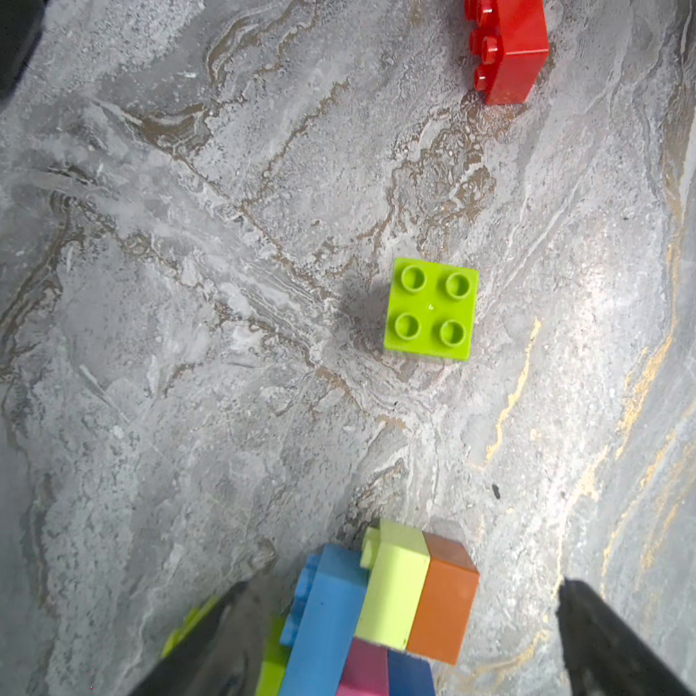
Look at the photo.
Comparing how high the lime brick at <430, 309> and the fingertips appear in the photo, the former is higher.
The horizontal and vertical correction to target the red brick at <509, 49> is 3.8 cm right and 11.5 cm up.
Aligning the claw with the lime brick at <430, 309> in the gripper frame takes 0.6 cm right and 3.5 cm up.
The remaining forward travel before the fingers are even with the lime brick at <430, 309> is 8.2 cm.
